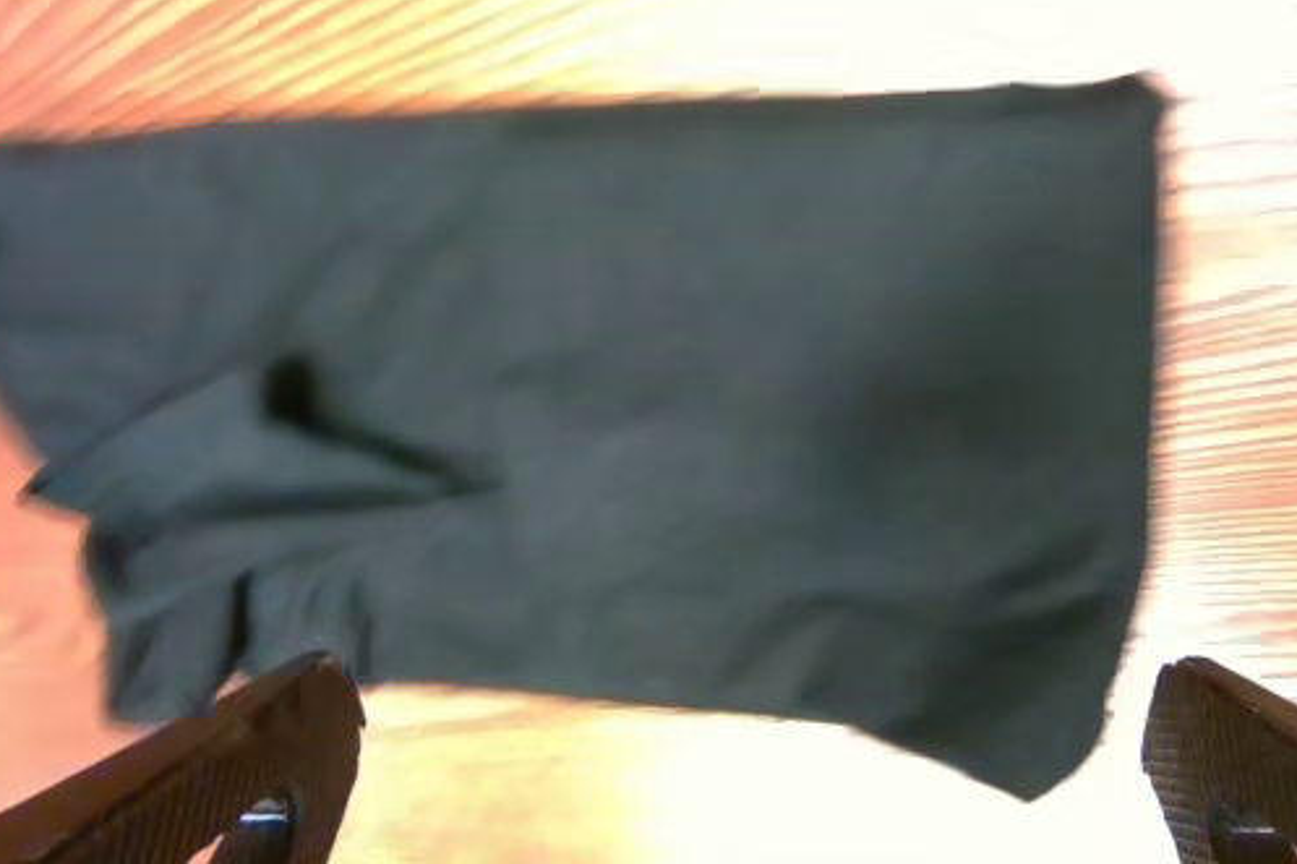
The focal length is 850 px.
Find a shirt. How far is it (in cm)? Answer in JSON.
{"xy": [656, 371], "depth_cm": 27.4}
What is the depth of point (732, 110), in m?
0.248
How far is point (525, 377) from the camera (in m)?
0.290
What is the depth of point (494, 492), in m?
0.305
